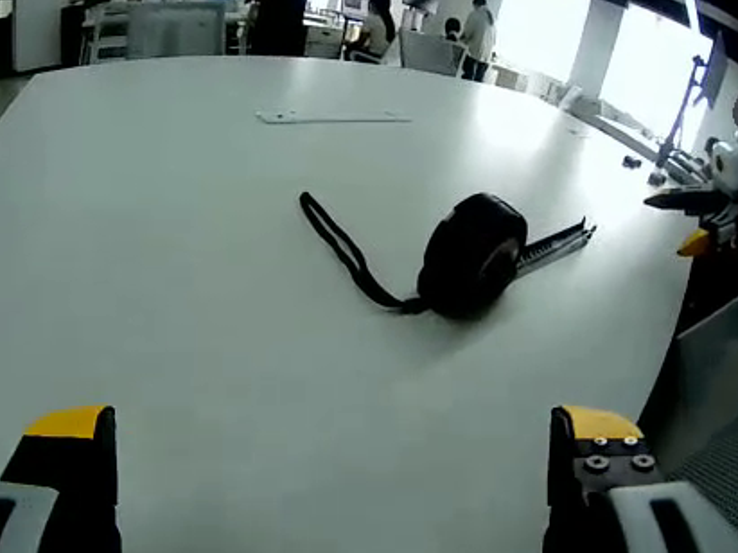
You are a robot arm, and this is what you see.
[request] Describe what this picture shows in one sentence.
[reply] A black tape measure with a wrist strap lies on a white table between the yellow-tipped fingers of a gripper, with people and chairs in the background of a bright room.
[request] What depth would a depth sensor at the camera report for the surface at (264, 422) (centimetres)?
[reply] About 18.6 cm
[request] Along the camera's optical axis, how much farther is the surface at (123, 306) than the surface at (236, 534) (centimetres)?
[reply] About 7.6 cm
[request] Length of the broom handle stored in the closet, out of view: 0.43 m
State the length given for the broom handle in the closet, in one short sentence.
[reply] The broom handle's given length is 0.43 m.
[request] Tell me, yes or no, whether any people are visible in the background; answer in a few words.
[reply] Yes, there are people.
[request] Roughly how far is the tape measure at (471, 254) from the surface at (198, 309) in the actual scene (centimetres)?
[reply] About 18.8 cm
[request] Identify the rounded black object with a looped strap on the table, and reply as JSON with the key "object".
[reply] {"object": "tape measure"}
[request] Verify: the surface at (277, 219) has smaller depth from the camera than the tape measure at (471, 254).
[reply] No
